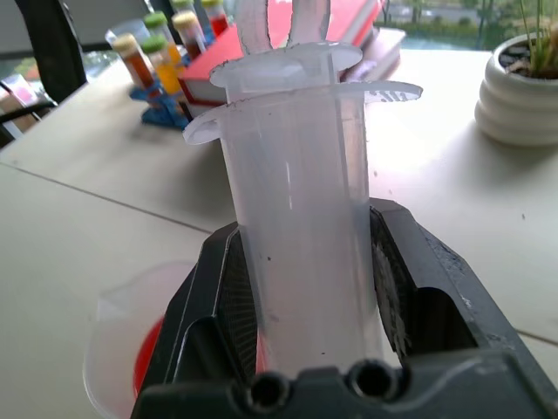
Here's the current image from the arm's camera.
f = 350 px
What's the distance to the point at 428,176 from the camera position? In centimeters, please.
The point at 428,176 sits about 33.3 cm away.
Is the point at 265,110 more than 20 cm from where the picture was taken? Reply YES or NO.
NO.
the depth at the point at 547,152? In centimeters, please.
33.1 cm from the camera.
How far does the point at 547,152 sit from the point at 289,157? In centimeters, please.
About 36.8 cm.
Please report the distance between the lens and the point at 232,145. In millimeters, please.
It's roughly 80 mm from the lens.
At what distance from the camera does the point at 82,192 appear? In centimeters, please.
43.1 cm or so.
